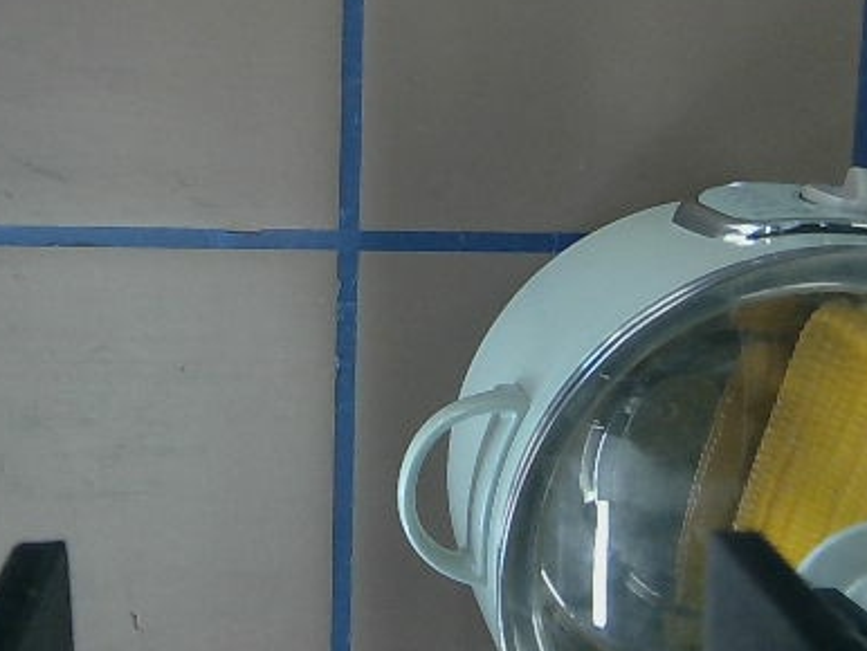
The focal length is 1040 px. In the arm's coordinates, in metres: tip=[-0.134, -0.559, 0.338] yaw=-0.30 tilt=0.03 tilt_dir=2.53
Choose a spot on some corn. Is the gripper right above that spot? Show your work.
Corn: at (854, 396)
Where the gripper would land: (343, 239)
Offset right in the image ~ 0.197 m
Offset up in the image ~ -0.049 m
Image right, in the arm's axes = (cos(yaw), sin(yaw)) = (cos(-0.30), sin(-0.30)) = (0.955, -0.296)
Image up, in the arm's axes = (-sin(yaw), cos(yaw)) = (0.296, 0.955)
Move = offset right * image right + offset up * image up = 0.197 * (0.955, -0.296) + (-0.049) * (0.296, 0.955) = (0.174, -0.105) m
Goal = tip + move = (-0.134, -0.559) + (0.174, -0.105) = (0.040, -0.664) m
Distance to move = sqrt(0.174**2 + (-0.105)**2) = 0.203 m
Lined up (within 0.02 m)? 0.203 >= 0.02, so no
